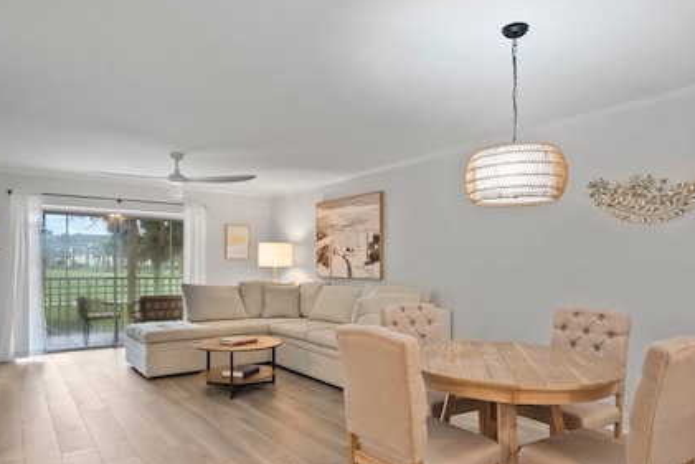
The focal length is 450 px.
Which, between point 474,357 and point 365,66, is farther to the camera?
point 365,66

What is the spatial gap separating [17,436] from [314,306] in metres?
3.32

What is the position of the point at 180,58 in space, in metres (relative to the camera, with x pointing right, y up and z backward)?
(-0.93, 0.96, -2.64)

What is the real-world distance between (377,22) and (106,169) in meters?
4.57

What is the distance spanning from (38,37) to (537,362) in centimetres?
298

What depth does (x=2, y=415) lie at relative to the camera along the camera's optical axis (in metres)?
3.50

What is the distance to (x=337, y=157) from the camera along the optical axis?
4.97 metres

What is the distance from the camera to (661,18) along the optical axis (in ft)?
7.16

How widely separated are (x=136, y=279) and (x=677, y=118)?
6.51m

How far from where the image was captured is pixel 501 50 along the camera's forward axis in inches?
98.2

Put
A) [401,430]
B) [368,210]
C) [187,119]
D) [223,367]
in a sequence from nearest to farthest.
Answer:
[401,430] → [187,119] → [223,367] → [368,210]

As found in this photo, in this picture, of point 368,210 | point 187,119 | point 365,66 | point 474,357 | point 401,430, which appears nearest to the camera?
point 401,430

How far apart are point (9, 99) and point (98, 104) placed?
59 cm

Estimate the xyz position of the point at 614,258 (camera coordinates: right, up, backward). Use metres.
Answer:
(1.96, -0.20, -3.30)

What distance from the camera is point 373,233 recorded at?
5462mm

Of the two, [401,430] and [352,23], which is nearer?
[401,430]

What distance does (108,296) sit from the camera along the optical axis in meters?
6.40

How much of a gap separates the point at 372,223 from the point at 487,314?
1922 mm

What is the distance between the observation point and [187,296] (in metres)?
5.69

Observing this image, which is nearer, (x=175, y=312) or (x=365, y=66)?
(x=365, y=66)

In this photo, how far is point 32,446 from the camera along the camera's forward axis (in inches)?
114

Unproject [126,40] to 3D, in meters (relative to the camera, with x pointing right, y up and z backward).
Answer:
(-1.14, 0.98, -2.44)

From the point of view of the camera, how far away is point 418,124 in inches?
150
